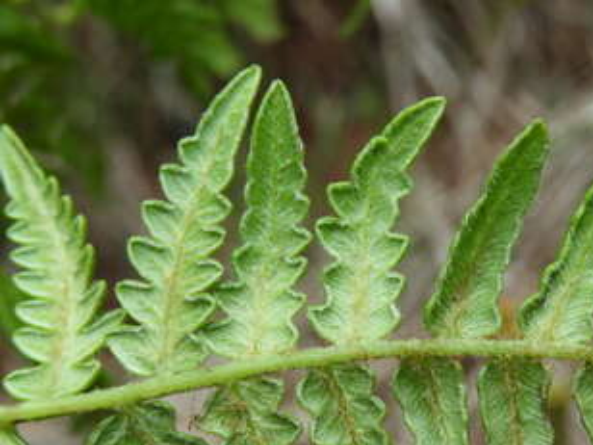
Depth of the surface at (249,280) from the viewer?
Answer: Approx. 11.3cm.
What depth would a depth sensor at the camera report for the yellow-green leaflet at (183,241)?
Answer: Approx. 11.3cm.
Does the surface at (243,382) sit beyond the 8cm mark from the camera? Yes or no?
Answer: Yes.
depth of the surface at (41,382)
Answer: Approx. 11.3cm.
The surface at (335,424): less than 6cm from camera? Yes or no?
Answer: No.
